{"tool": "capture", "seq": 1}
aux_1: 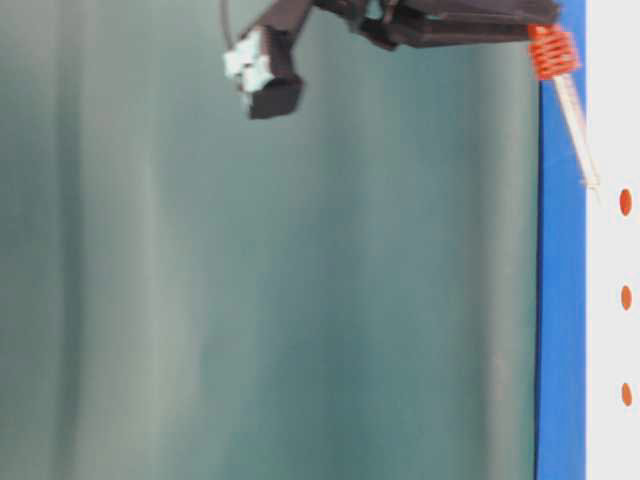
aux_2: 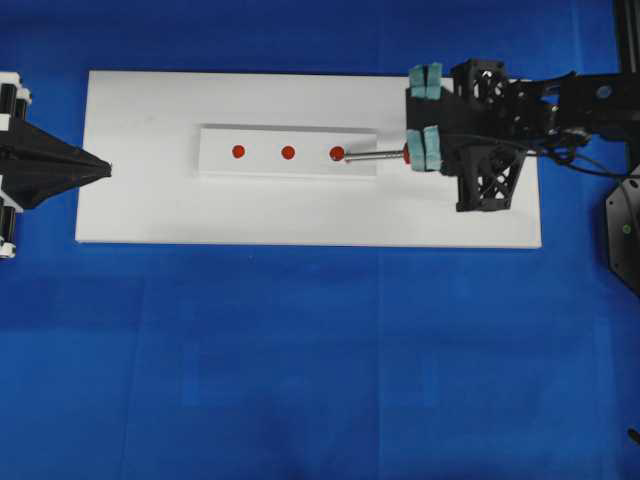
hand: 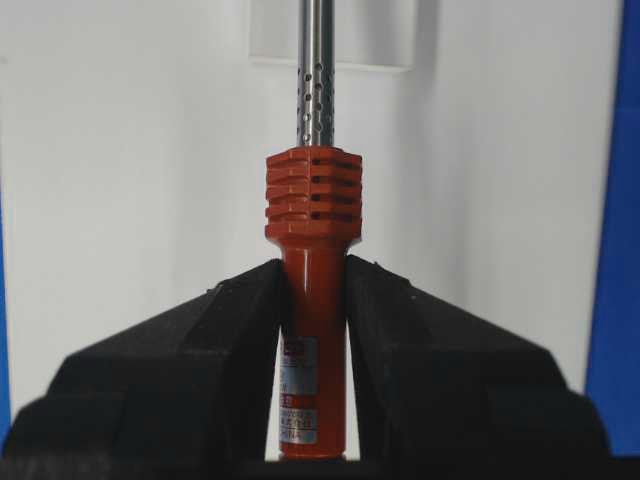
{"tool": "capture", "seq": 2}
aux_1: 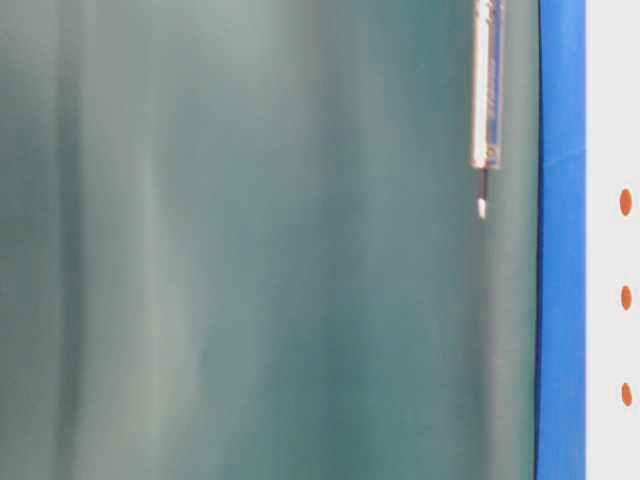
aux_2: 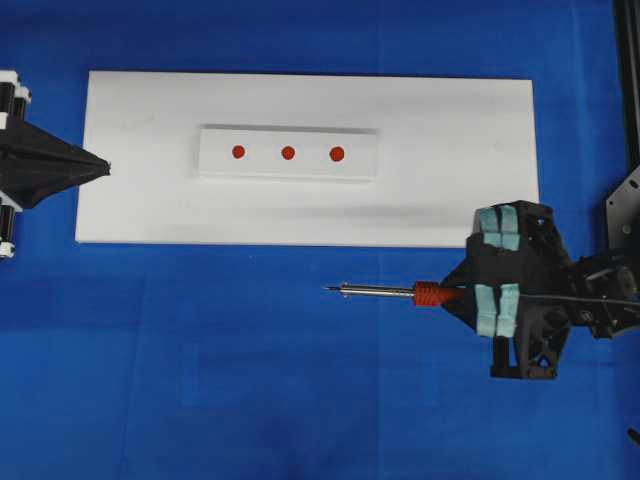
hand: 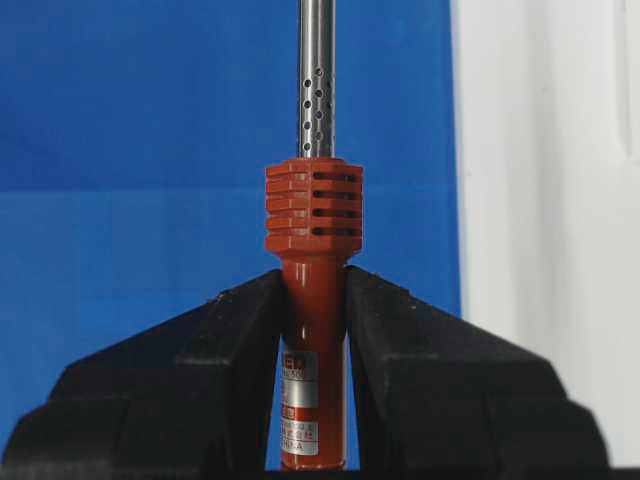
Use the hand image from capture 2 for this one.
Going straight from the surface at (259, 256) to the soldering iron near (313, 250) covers 18.9 cm.
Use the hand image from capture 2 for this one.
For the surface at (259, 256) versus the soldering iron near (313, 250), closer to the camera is the soldering iron near (313, 250).
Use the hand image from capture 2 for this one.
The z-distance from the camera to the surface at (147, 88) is 33.8 cm.
